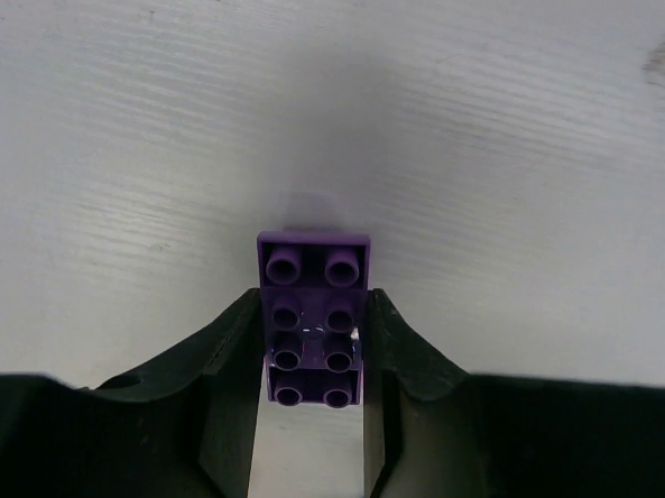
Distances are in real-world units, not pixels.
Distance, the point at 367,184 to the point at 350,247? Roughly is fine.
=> 0.03 metres
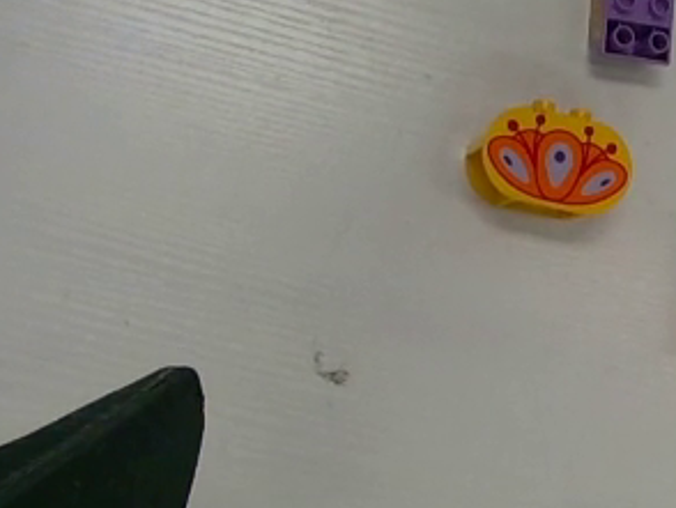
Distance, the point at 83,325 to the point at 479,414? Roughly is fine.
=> 0.16 metres
